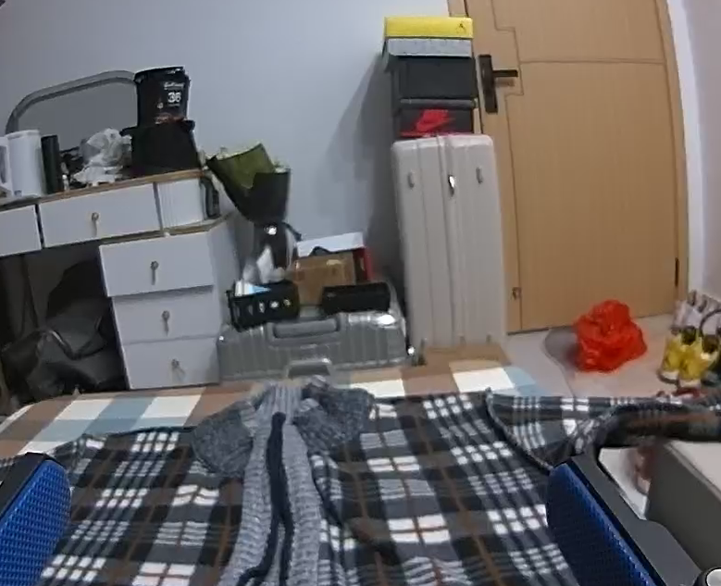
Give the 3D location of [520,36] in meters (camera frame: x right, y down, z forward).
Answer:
(0.561, -0.870, 1.769)

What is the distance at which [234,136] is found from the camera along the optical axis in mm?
1825

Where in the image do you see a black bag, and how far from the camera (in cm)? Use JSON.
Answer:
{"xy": [162, 94], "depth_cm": 145.7}

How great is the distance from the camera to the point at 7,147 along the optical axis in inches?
55.96

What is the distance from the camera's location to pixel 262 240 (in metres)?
1.65

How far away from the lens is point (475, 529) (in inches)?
14.90

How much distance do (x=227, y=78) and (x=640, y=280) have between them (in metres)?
1.63

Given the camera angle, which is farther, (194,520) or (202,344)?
(202,344)

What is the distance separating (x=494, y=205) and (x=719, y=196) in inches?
37.78

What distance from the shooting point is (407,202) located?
57.56 inches

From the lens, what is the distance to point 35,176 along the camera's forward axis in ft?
4.81

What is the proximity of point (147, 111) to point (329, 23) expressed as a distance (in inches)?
27.08

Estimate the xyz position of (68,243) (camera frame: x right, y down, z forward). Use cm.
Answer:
(-84.0, -14.2, 149.9)

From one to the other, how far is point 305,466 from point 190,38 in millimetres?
1709

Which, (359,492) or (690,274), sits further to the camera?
(690,274)

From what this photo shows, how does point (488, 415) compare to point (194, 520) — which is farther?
point (488, 415)

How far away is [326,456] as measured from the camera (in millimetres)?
494

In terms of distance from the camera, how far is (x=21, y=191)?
1.46 meters
